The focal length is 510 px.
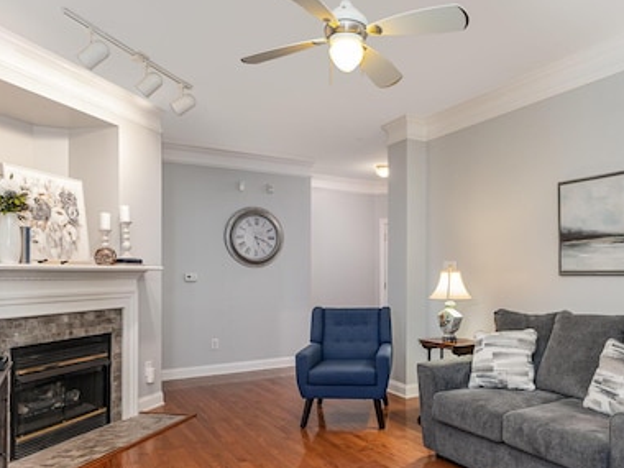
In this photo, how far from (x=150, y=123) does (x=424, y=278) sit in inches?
115

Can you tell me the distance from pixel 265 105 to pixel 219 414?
107 inches

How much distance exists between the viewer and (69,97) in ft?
13.8

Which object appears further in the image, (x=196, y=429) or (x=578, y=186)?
(x=196, y=429)

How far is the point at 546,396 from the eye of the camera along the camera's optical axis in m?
2.86

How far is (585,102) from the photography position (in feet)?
11.1

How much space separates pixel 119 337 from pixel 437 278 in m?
2.87

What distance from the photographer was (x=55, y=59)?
397 centimetres

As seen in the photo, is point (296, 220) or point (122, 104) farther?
point (296, 220)

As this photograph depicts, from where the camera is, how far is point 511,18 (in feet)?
9.55

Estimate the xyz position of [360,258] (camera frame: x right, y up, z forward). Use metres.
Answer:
(0.80, -0.40, 8.02)

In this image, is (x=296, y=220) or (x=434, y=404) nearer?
(x=434, y=404)

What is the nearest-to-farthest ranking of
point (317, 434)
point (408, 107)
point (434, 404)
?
point (434, 404) < point (317, 434) < point (408, 107)

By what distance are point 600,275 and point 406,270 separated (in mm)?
1981

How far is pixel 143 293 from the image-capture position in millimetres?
4849

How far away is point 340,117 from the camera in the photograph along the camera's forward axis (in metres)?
4.92

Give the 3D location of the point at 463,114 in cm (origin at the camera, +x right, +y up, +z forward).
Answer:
(138, 107, 451)

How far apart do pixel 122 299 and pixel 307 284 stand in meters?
2.91

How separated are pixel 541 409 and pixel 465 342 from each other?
4.65ft

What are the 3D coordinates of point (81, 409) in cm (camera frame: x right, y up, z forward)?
(-175, -138, 416)

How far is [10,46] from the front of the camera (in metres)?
3.71

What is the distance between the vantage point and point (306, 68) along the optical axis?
381 centimetres

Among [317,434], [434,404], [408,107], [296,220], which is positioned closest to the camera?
[434,404]
